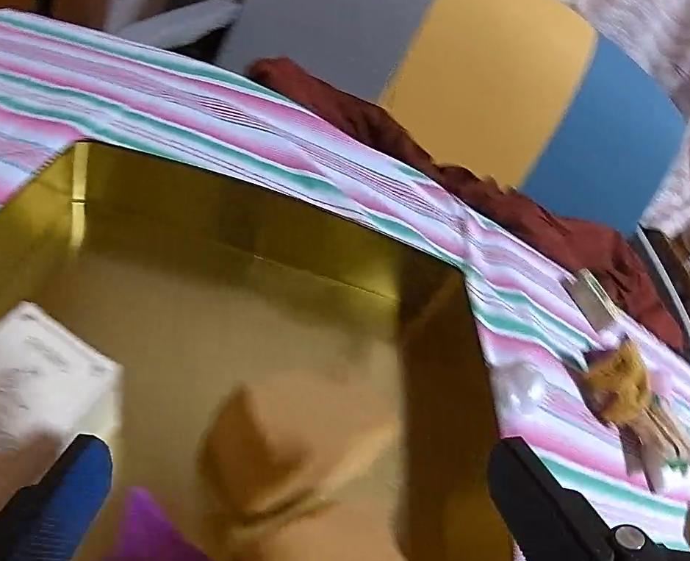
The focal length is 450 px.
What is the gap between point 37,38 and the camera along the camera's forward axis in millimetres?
409

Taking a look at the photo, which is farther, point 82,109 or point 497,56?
point 497,56

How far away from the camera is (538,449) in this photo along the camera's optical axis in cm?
29.4

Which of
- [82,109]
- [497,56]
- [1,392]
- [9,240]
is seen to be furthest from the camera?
[497,56]

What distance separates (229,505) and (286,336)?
0.362 ft

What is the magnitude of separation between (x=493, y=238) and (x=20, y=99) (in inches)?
20.52

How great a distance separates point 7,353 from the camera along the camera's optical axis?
0.428 feet

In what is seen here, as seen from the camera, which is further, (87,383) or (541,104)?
(541,104)

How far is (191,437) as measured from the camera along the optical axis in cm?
19.9

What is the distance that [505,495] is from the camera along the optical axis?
3.78 inches

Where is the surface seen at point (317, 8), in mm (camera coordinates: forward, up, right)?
(848, 590, -44)

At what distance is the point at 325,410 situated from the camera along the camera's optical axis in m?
0.181

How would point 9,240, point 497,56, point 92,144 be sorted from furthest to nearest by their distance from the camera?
point 497,56
point 92,144
point 9,240

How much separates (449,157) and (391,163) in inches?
21.60

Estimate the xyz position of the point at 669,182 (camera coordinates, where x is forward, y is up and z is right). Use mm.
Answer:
(1122, 316, 1023)

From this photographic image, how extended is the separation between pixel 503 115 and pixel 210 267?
2.843 ft

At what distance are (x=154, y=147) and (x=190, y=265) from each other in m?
0.141

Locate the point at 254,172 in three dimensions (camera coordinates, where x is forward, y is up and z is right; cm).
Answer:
(37.4, 9.3, -7.6)

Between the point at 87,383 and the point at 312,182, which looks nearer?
the point at 87,383

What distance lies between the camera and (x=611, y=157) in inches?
37.65

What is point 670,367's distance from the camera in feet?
1.797

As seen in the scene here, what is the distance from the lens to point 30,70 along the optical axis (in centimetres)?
35.6

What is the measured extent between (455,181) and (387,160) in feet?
0.343
